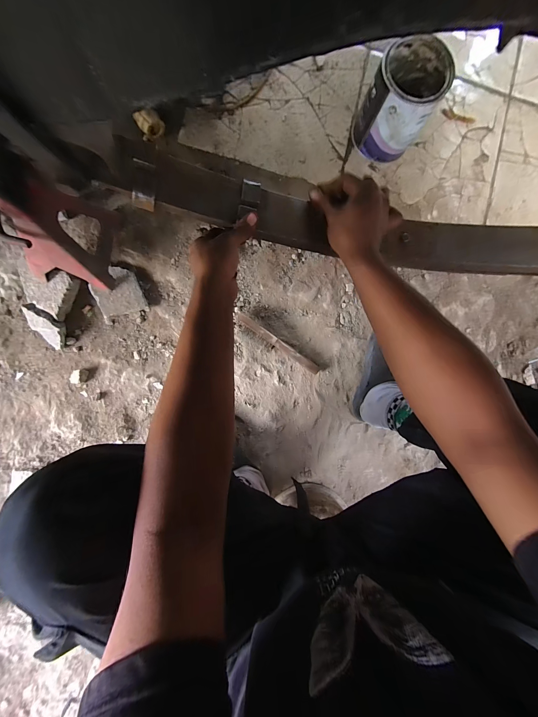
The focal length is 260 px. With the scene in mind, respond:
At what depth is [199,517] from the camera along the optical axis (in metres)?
0.223

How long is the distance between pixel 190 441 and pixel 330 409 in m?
0.478

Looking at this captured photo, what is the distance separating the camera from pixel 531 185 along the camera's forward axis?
2.217ft

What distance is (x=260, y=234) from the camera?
15.39 inches

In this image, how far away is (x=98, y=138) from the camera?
26.6cm

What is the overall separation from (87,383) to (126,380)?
0.088m

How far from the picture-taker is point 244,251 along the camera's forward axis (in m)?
0.625

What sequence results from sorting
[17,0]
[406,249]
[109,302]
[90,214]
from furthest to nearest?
1. [109,302]
2. [90,214]
3. [406,249]
4. [17,0]

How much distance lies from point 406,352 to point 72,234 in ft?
2.338

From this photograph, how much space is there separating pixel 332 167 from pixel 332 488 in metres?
0.790

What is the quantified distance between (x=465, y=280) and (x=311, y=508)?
26.41 inches

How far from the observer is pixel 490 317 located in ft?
2.191

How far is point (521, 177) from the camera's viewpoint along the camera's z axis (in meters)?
0.676

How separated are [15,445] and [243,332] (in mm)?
585

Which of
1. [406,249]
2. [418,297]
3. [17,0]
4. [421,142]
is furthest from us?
[421,142]

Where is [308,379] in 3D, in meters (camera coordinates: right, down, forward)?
(0.099, 0.053, 0.654)

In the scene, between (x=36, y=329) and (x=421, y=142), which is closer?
(x=36, y=329)

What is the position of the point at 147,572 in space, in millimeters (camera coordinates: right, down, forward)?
(-87, 153, 187)

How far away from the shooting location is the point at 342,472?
2.176 ft

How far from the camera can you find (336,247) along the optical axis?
0.364 meters

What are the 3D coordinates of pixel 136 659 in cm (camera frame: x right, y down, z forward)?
(-7.8, 17.9, 15.4)

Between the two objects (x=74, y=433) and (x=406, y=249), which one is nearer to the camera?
(x=406, y=249)

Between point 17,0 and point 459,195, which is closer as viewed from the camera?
point 17,0
